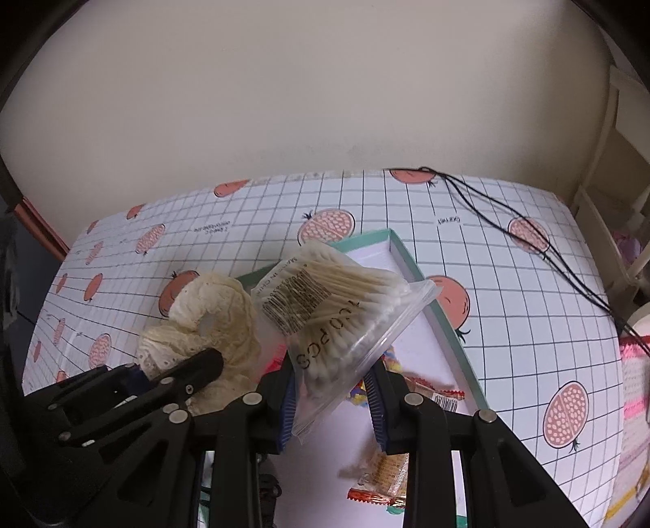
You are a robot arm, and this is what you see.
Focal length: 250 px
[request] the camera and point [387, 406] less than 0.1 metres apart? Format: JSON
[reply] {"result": true}
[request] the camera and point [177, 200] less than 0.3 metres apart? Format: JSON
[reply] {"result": false}
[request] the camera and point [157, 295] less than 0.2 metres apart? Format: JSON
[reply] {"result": false}
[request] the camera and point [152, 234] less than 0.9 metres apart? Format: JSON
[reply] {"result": true}
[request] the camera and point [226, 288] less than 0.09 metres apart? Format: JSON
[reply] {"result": false}
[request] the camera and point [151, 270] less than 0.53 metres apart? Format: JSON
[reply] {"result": true}
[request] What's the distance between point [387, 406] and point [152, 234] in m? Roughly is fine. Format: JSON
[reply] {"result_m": 0.46}
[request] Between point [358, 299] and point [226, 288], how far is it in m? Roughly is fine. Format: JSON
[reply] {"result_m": 0.09}
